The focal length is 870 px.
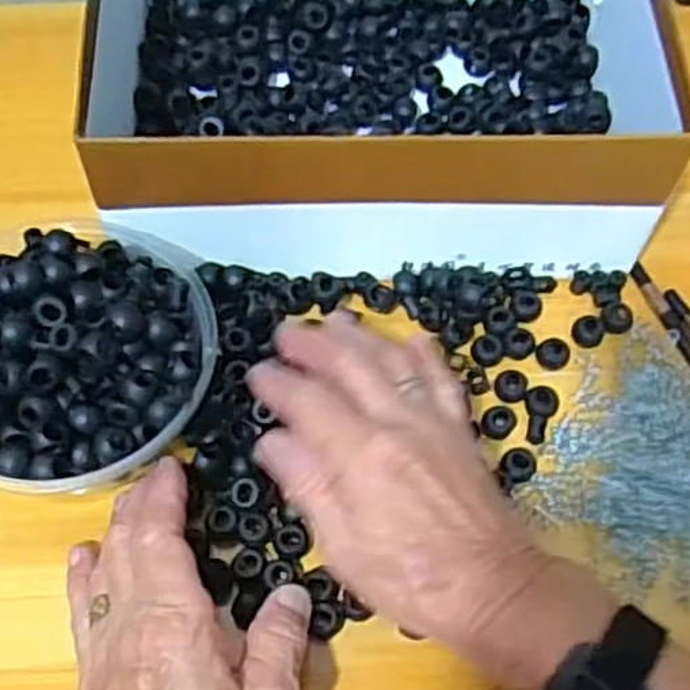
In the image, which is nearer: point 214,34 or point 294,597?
point 294,597

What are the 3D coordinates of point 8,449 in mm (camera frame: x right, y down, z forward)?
(-149, 47, 383)

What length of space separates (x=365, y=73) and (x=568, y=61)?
0.125 metres

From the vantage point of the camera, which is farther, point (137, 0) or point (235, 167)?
point (137, 0)

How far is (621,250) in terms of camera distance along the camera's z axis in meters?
0.489

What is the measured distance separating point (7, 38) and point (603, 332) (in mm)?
421

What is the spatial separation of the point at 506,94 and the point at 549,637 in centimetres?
35.9

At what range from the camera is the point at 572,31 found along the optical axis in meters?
0.571

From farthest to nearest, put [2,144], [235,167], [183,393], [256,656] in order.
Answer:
[2,144], [235,167], [183,393], [256,656]

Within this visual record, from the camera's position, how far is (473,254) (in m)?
0.492

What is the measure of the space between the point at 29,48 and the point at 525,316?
0.365 meters

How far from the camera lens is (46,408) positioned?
39.4 centimetres

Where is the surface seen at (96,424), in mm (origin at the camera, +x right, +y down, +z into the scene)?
(-113, 37, 393)

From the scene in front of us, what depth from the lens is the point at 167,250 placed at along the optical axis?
47.0 cm

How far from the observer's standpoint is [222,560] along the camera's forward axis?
411mm

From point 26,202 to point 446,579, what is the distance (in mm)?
357

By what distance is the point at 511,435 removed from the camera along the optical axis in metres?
0.450

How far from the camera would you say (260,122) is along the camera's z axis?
509 millimetres

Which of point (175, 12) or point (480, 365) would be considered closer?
point (480, 365)

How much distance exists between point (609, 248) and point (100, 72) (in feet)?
1.102

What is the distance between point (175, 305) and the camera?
16.79 inches

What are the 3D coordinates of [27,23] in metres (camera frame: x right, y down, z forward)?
(-0.207, -0.207, 0.594)

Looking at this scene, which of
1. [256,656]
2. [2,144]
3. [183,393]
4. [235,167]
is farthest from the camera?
[2,144]
